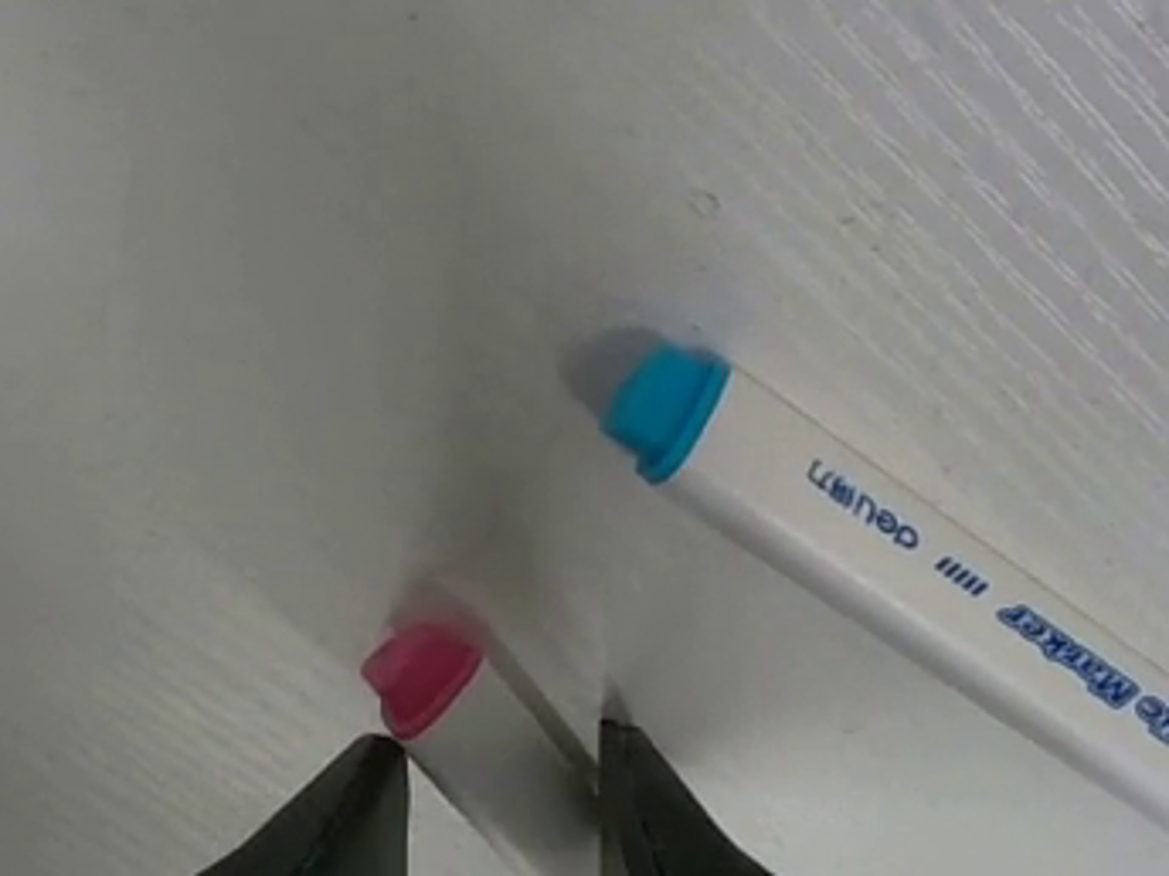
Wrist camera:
- Treating the picture as a map oriented with south at the top, which is further south: the pink cap at (426,663) or the blue cap at (660,409)?
- the blue cap
- Zoomed in at the top of this image and scrolling down, which of the blue cap at (660,409) or the pink cap at (426,663) comes into view first?
- the blue cap
- If the pink cap at (426,663) tows the blue cap at (660,409) behind it, which way is the pair heading in the image, right or left?
- left
- To crop the blue cap at (660,409) out of this picture while leaving the pink cap at (426,663) in, which edge, left or right, should the crop come from?
- right
